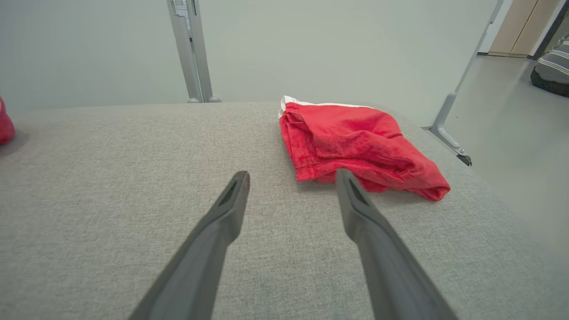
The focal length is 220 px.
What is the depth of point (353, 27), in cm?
63.7
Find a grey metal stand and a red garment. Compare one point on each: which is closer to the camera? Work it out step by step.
Grey metal stand: pixel (439, 131), depth ~ 94.7 cm
Red garment: pixel (338, 137), depth ~ 18.6 cm
Comparison: 18.6 < 94.7
Closer to the camera: red garment
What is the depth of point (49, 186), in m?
0.193
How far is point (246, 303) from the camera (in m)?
0.137
